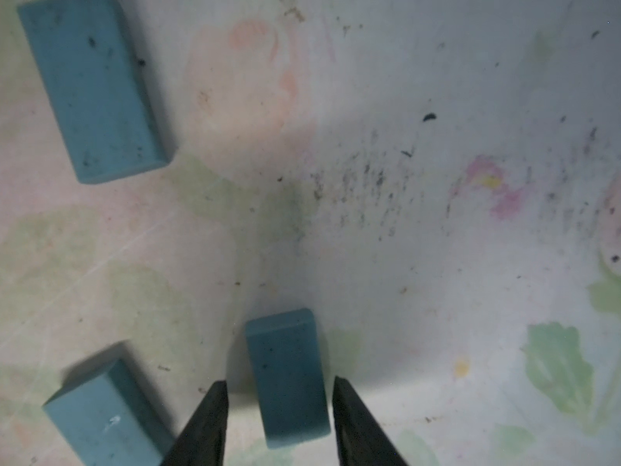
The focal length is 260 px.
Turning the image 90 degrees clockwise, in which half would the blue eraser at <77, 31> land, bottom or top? Top.
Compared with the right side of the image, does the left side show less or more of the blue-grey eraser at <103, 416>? More.
